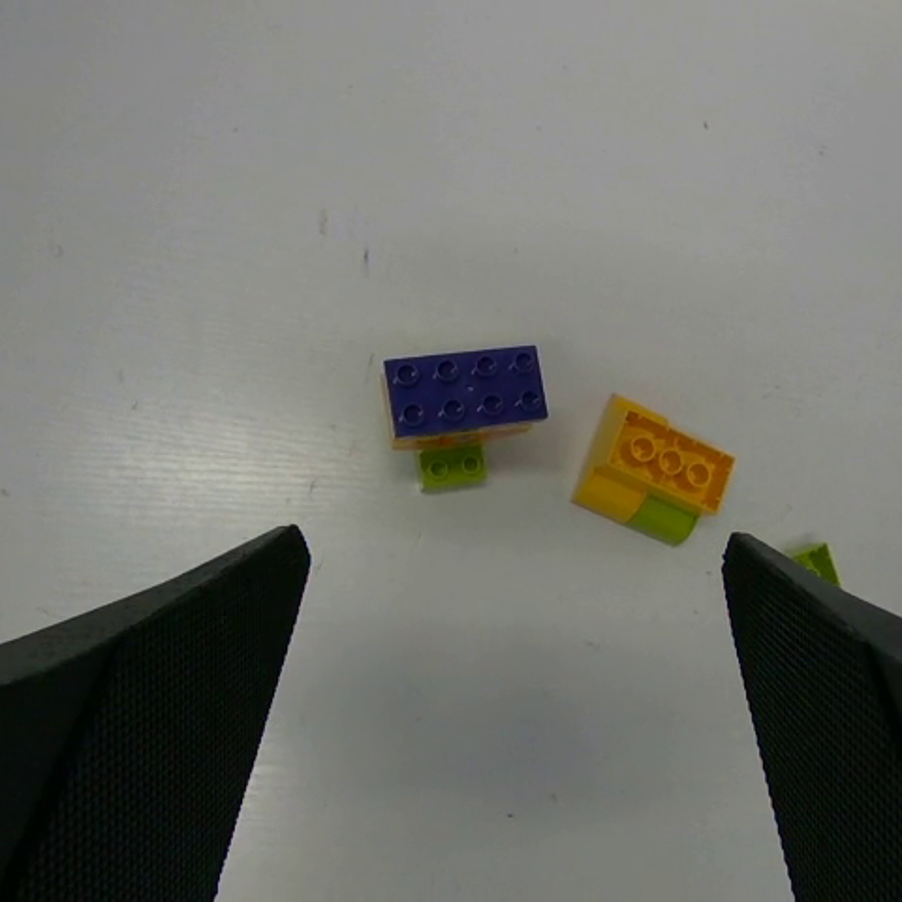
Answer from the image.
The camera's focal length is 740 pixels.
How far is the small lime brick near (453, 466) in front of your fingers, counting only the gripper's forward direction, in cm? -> approximately 14.1 cm
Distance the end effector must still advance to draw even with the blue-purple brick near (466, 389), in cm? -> approximately 12.6 cm
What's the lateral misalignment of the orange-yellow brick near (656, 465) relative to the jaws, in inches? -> 2.4 in right
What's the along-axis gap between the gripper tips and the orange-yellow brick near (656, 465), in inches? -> approximately 5.8 in
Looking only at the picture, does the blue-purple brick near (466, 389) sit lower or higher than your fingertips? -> higher
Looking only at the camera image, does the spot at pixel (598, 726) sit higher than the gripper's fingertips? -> no
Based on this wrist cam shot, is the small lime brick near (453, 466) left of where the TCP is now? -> yes
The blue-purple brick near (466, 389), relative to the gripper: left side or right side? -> left
